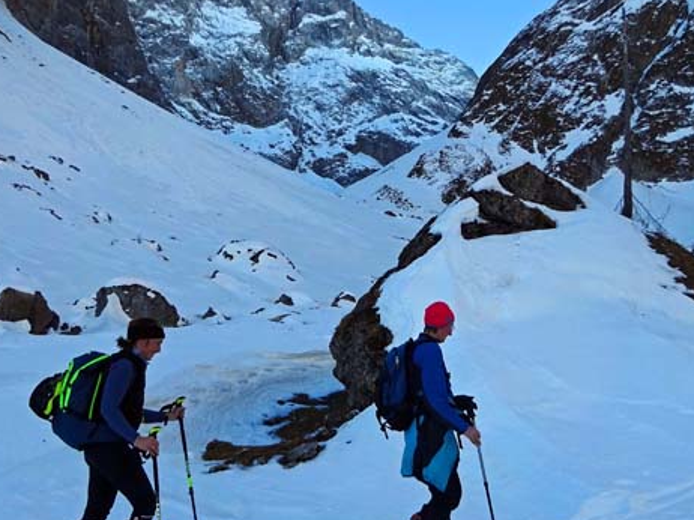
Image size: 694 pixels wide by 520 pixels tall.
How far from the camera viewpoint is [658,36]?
76841 mm

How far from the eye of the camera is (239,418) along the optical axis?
13.3 meters

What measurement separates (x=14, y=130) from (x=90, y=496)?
41.7m

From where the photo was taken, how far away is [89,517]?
4.98m

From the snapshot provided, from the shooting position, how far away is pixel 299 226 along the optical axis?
159ft

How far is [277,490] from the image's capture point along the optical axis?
9.11 meters

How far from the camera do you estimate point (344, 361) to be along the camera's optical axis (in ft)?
41.3

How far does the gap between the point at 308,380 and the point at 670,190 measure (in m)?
51.2

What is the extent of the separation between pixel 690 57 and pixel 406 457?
247 ft

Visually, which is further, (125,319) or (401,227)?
(401,227)

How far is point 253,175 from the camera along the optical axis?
2197 inches

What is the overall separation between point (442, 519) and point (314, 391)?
31.2 ft

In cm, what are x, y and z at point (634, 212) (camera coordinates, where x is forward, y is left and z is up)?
(2720, -1065, 174)

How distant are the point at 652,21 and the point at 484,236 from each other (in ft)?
248

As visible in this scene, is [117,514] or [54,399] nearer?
[54,399]

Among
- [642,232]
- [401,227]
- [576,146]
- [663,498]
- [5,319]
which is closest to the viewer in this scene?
[663,498]

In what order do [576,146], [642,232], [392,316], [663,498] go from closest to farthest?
[663,498], [392,316], [642,232], [576,146]

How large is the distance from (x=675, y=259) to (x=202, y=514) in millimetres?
10298

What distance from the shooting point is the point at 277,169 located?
2560 inches

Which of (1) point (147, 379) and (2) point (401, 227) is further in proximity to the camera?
(2) point (401, 227)

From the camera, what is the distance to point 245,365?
16274 mm

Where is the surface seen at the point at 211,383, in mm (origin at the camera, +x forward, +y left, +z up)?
(14877, 2806, -2558)

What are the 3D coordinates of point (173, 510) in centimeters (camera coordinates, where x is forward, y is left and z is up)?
(823, 199, -287)
